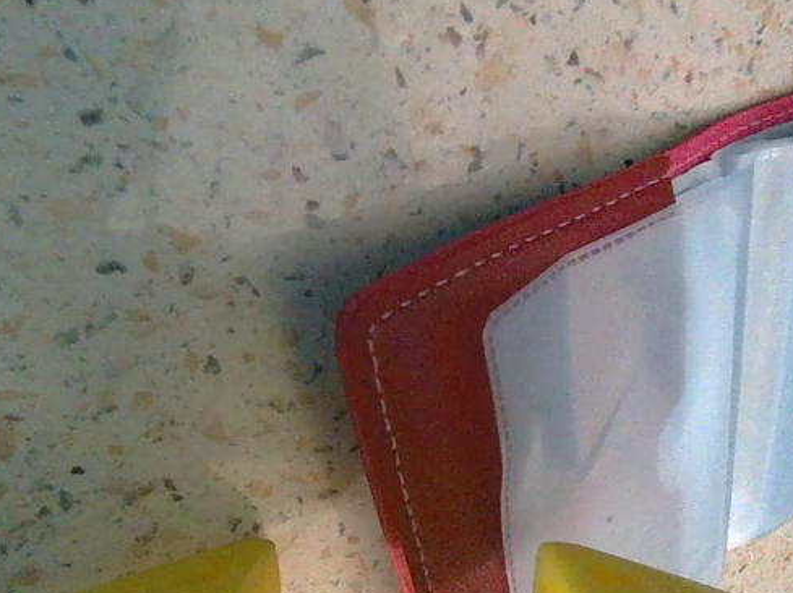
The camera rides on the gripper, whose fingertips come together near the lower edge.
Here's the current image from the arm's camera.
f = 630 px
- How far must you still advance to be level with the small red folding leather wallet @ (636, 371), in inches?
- Looks like 1.0 in.
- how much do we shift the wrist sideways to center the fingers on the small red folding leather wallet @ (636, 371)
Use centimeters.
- Looks like 3.8 cm right.
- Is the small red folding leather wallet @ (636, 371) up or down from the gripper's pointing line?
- The gripper should go up.
